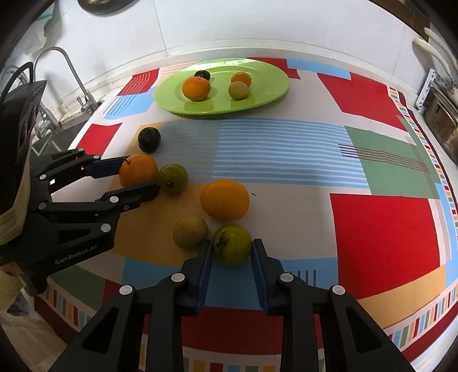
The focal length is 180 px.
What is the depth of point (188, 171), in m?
0.171
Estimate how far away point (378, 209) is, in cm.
13.4
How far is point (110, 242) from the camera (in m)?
0.088
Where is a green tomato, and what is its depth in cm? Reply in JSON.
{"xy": [232, 243], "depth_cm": 10.6}
